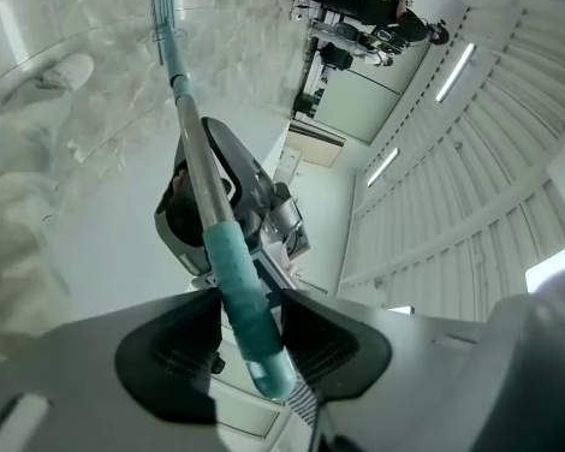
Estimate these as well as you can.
The surface at [229, 95] vs the surface at [249, 315], which is nearer the lens? The surface at [249, 315]
Which sits further from the lens, the teal grip at [242, 299] or the surface at [238, 166]? The surface at [238, 166]
What's the distance from my viewpoint to the surface at [108, 256] in meters? 0.436 m
Please tell me the depth of the surface at [376, 137] as seen from the camera. [meters] 4.572 m
Where along the depth axis is the surface at [153, 66], counting from the camera in meters? 0.450 m
Give me the range from the camera to the surface at [247, 340]. [meters] 0.088 m
Between the surface at [238, 166] and the teal grip at [242, 299], how far is it in meters? 0.120 m
What's the distance between the surface at [376, 137] and the surface at [153, 66] in meters? 5.528 m
